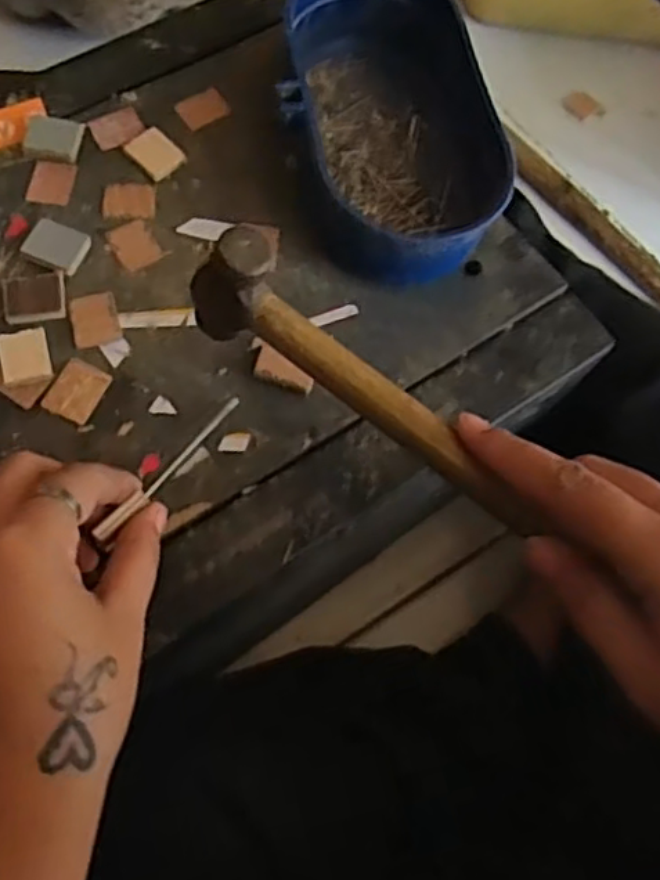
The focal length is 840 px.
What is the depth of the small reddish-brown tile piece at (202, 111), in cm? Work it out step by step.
Edge pixels: (181, 120), (224, 98)
Real span ≈ 2.4 cm
Apparent span = √((224 − 181)² + (120 − 98)²) = 48 px
Distance = focal length × real span / apparent span = 840 × 2.4 / 48 = 42.0 cm
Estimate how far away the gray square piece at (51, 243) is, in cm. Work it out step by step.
Edge pixels: (28, 233), (84, 259)
Real span ≈ 2.7 cm
Apparent span = √((84 − 28)² + (259 − 233)²) = 62 px
Distance = focal length × real span / apparent span = 840 × 2.7 / 62 = 36.6 cm
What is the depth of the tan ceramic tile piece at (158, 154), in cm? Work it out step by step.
Edge pixels: (137, 135), (174, 172)
Real span ≈ 2.5 cm
Apparent span = √((174 − 137)² + (172 − 135)²) = 52 px
Distance = focal length × real span / apparent span = 840 × 2.5 / 52 = 40.4 cm
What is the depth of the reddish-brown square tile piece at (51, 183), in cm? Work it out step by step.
Edge pixels: (29, 183), (74, 183)
Real span ≈ 2.1 cm
Apparent span = 74 − 29 = 45 px
Distance = focal length × real span / apparent span = 840 × 2.1 / 45 = 39.2 cm
